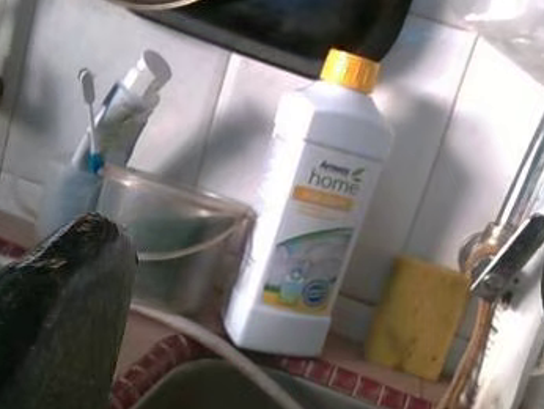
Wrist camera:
1. Roughly how far is the point at (428, 44) from the point at (370, 176) in the actual scene? I need it in inches. A rough figure will do.
~5 inches
2. Roughly how far is the point at (159, 335) from the point at (393, 227) in the actual scene? I need it in inches. A rough figure will do.
~8 inches
3. Roughly how far is the point at (198, 219) from the point at (400, 370) in the actual scene? I need it in inches. A rough figure will do.
~8 inches
4. how much behind the point at (18, 381) is the point at (198, 219)
I need it in inches. A rough figure will do.
~15 inches
5. What's the depth of the point at (428, 44) in this frame? I need it in inches. A rough figure will do.
~20 inches
6. depth from camera for the point at (159, 335)
I need it in inches. A rough figure will do.
~18 inches
7. Is it the point at (370, 176) or the point at (393, 227) that's closer to the camera?
the point at (370, 176)
